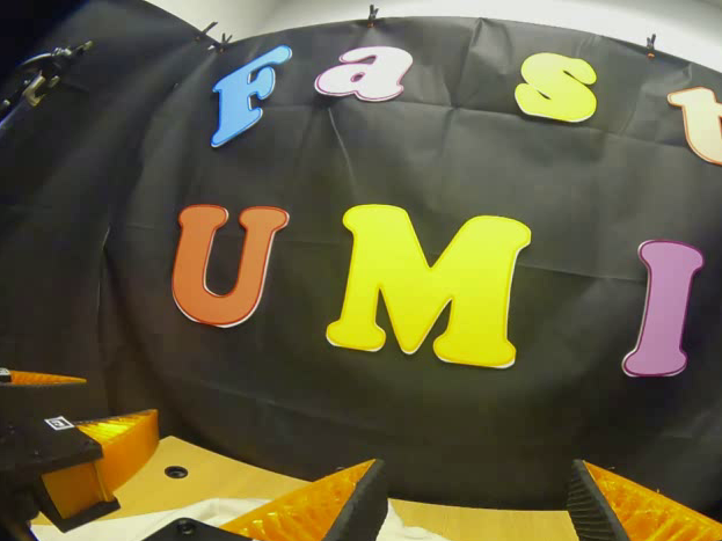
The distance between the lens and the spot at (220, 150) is 948 mm.
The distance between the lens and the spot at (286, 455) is 769 mm.
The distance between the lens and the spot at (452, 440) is 665 mm.
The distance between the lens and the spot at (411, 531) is 521 mm.
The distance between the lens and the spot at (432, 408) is 684 mm.
